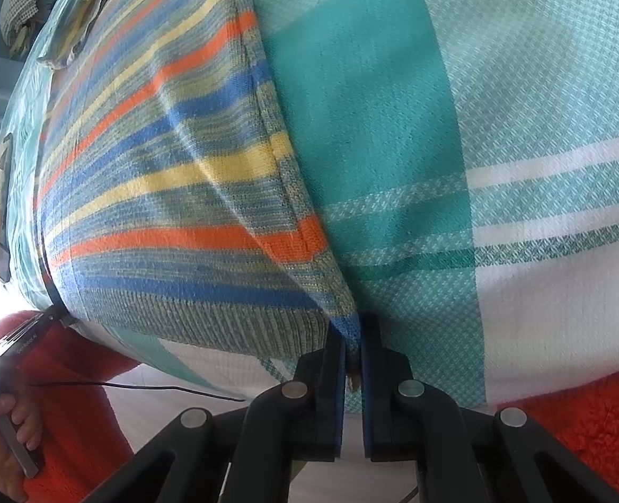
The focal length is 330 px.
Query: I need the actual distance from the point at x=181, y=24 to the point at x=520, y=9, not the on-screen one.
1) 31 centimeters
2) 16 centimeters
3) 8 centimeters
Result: 2
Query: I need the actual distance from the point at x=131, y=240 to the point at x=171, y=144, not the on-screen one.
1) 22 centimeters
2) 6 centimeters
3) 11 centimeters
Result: 2
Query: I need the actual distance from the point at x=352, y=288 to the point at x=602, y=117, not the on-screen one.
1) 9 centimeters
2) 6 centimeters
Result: 1
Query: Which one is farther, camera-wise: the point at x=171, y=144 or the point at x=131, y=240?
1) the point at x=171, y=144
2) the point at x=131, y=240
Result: 2
